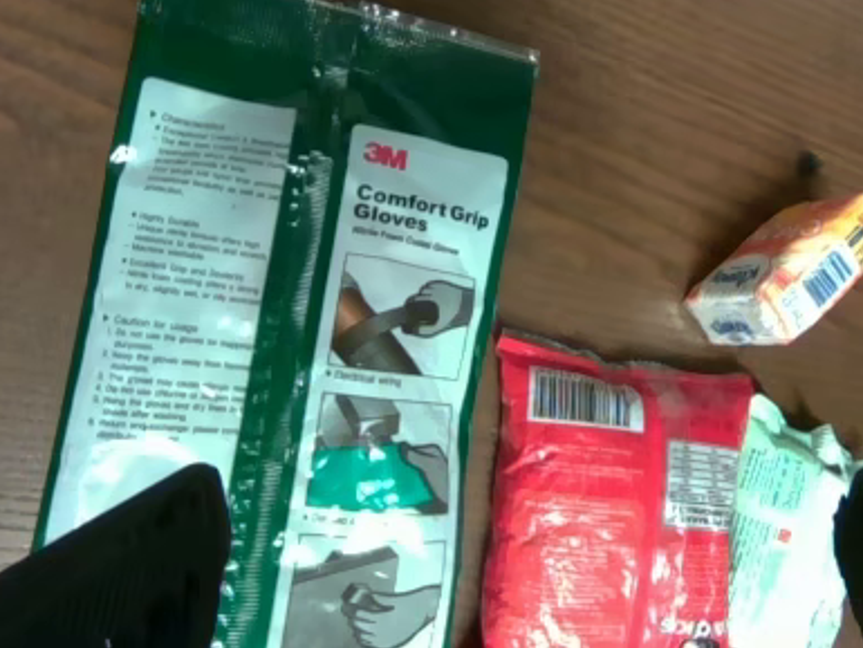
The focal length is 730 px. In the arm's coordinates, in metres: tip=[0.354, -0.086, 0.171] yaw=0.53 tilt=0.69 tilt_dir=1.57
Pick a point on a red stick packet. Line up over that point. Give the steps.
Red stick packet: pixel (615, 487)
Going straight down, the gripper lands at: (333, 406)
Gap right in the image ~ 0.098 m
Gap up in the image ~ -0.028 m
Image right, in the arm's axes = (cos(yaw), sin(yaw)) = (cos(0.53), sin(0.53)) = (0.863, 0.506)
Image up, in the arm's axes = (-sin(yaw), cos(yaw)) = (-0.506, 0.863)
Move = gap right * image right + gap up * image up = 0.098 * (0.863, 0.506) + (-0.028) * (-0.506, 0.863) = (0.099, 0.025) m
New position = tip + move = (0.354, -0.086) + (0.099, 0.025) = (0.453, -0.061) m
Distance to move = sqrt(0.099**2 + 0.025**2) = 0.102 m
Lined up to begin with (within 0.02 m)? 0.102 >= 0.02, so no
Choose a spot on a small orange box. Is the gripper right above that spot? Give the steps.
Small orange box: pixel (787, 272)
Going straight down, the gripper lands at: (333, 406)
Gap right in the image ~ 0.160 m
Gap up in the image ~ 0.050 m
Image right, in the arm's axes = (cos(yaw), sin(yaw)) = (cos(0.53), sin(0.53)) = (0.863, 0.506)
Image up, in the arm's axes = (-sin(yaw), cos(yaw)) = (-0.506, 0.863)
Move = gap right * image right + gap up * image up = 0.160 * (0.863, 0.506) + 0.050 * (-0.506, 0.863) = (0.113, 0.124) m
New position = tip + move = (0.354, -0.086) + (0.113, 0.124) = (0.467, 0.038) m
Distance to move = sqrt(0.113**2 + 0.124**2) = 0.168 m
Lined up (within 0.02 m)? 0.168 >= 0.02, so no
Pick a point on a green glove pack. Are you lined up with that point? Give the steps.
Green glove pack: pixel (314, 151)
Going straight down, the gripper lands at: (333, 406)
Gap right in the image ~ -0.010 m
Gap up in the image ~ 0.088 m
Image right, in the arm's axes = (cos(yaw), sin(yaw)) = (cos(0.53), sin(0.53)) = (0.863, 0.506)
Image up, in the arm's axes = (-sin(yaw), cos(yaw)) = (-0.506, 0.863)
Move = gap right * image right + gap up * image up = -0.010 * (0.863, 0.506) + 0.088 * (-0.506, 0.863) = (-0.053, 0.071) m
New position = tip + move = (0.354, -0.086) + (-0.053, 0.071) = (0.301, -0.015) m
Distance to move = sqrt((-0.053)**2 + 0.071**2) = 0.089 m
Lined up (within 0.02 m)? 0.089 >= 0.02, so no
